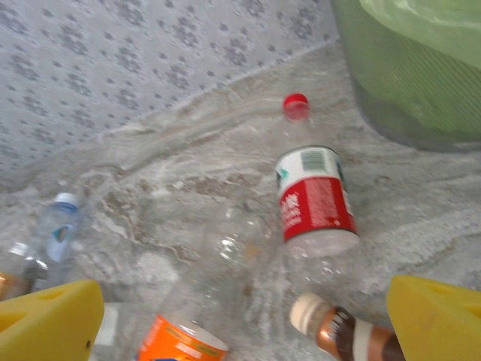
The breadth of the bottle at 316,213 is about 63 millimetres.
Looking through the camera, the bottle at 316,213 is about 248 millimetres away.
